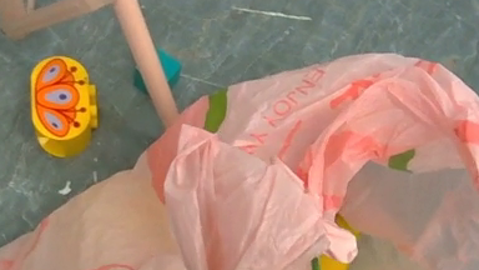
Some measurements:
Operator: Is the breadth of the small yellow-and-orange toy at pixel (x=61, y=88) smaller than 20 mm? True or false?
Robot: False.
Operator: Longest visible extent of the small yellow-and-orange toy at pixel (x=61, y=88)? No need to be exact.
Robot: 69 mm.
